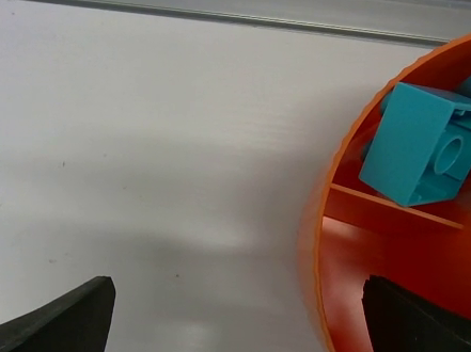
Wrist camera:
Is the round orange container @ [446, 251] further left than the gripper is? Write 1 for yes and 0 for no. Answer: 0
